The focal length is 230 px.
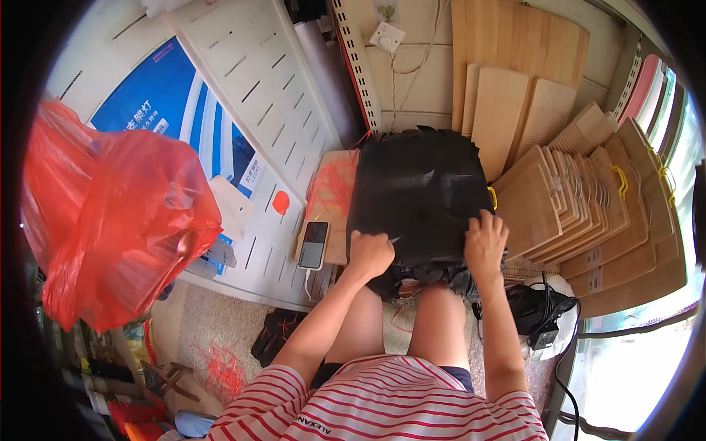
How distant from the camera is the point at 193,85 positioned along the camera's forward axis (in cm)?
26.7

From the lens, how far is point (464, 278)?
1.577ft

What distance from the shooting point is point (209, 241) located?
0.317 m

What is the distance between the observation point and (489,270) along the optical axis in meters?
0.363

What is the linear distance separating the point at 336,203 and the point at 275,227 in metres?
0.203

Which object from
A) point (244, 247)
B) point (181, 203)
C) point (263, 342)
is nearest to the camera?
point (181, 203)

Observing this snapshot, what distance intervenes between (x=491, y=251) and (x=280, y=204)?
0.543 metres

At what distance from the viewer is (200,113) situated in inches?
11.97

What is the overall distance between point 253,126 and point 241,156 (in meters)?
0.080

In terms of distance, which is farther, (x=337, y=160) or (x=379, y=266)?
(x=337, y=160)

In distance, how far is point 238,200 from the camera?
17.22 inches

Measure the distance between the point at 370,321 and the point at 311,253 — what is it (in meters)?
0.258

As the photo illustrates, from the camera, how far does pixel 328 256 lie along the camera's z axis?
0.618m

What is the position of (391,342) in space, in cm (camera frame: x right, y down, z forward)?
(10.8, 54.5, 86.6)

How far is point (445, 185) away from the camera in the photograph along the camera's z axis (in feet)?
1.880

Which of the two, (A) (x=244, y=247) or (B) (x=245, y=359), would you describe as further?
(B) (x=245, y=359)

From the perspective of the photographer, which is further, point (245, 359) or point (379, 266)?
point (245, 359)

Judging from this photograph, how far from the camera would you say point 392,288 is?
0.523m

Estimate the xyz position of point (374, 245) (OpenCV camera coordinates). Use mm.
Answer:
(15, 59, 446)

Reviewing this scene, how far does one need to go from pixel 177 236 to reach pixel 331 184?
0.541 meters

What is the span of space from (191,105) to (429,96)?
738 mm

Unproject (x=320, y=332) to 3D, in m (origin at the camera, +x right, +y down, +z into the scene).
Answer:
(-0.082, 0.205, 0.358)

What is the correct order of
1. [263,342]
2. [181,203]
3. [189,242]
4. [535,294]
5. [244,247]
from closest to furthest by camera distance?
[181,203] → [189,242] → [244,247] → [535,294] → [263,342]
